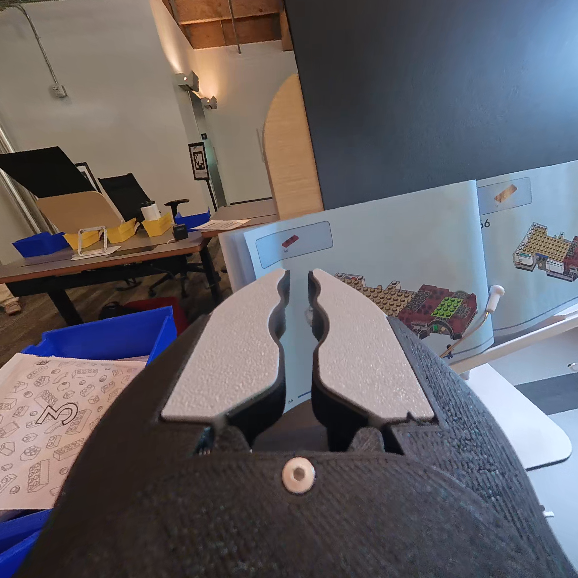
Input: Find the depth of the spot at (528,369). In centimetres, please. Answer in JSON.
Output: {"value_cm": 37.4}
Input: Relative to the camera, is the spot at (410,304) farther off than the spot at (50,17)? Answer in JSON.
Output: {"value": false}
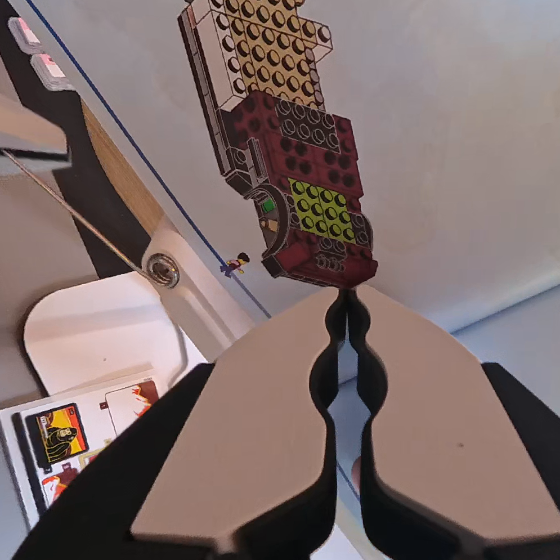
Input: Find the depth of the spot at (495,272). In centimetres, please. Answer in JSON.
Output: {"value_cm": 12.0}
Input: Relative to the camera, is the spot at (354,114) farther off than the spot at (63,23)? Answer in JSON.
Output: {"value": false}
